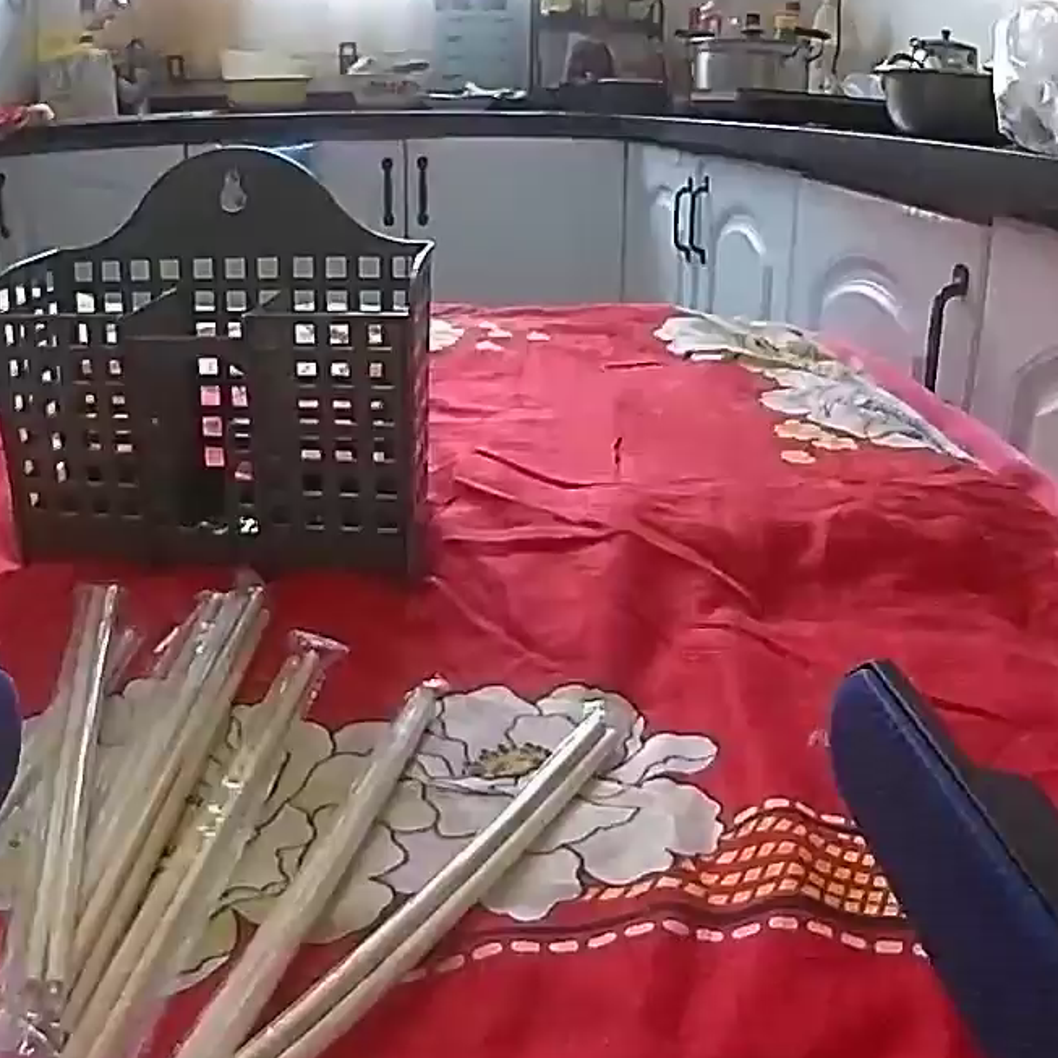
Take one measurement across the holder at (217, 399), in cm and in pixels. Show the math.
Actual size ≈ 17.6 cm
Edge pixels: (202, 562), (213, 151)
Size in the image = √((213 − 202)² + (562 − 151)²) = 411 px
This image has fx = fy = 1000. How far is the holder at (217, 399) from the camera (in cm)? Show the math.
Distance = focal length × actual size / size in the image = 1000 × 17.6 / 411 = 42.8 cm
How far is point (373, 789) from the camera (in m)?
0.26
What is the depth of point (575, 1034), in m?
0.17
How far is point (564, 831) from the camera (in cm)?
24.0
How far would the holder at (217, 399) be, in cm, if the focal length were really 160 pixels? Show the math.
Distance = focal length × actual size / size in the image = 160 × 17.6 / 411 = 6.9 cm
